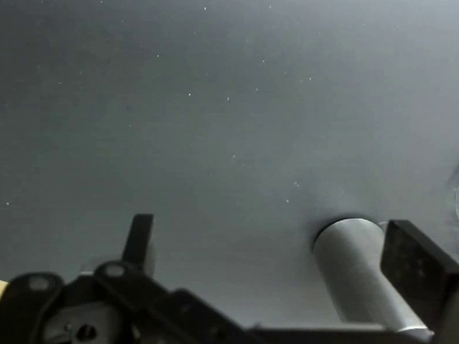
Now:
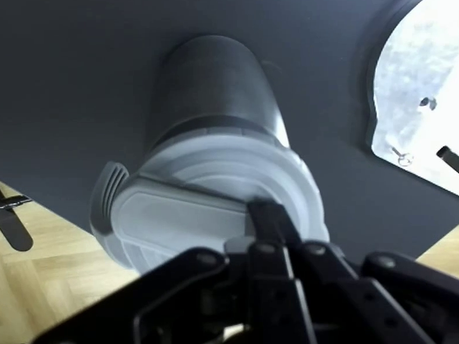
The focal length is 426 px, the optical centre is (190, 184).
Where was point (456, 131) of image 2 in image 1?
out of view
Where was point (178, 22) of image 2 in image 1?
[317, 217]
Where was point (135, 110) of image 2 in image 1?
[299, 273]
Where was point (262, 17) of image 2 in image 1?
[372, 199]
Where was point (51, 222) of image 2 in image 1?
hidden
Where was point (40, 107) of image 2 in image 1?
[236, 287]
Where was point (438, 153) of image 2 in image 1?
out of view
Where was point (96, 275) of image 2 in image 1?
out of view
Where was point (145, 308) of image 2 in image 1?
on the gripper
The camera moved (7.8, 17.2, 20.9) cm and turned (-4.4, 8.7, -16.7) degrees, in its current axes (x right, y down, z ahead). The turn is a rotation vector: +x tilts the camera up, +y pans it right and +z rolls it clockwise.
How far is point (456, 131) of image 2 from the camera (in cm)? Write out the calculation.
Same point in image 1: out of view, so can't triangulate
Depth by eye ~ 38.5 cm
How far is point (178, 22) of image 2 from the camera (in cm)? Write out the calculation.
Same point in image 1: (317, 217)
Lens distortion: small
With the camera's turn undone = (317, 217) rotated by (4.4, -8.7, 16.7) degrees = (240, 209)
Shift in y = 209 - 22 = 187 px
Pixels from centre = 209 - 184 = 25 px
Depth = (focal length * move down - pixels from centre * move ahead) / shift = (426 * 17.2 - 25 * 20.9) / 187 = (7327.2 - 522.5) / 187 = 6804.7 / 187 = 36.4 cm
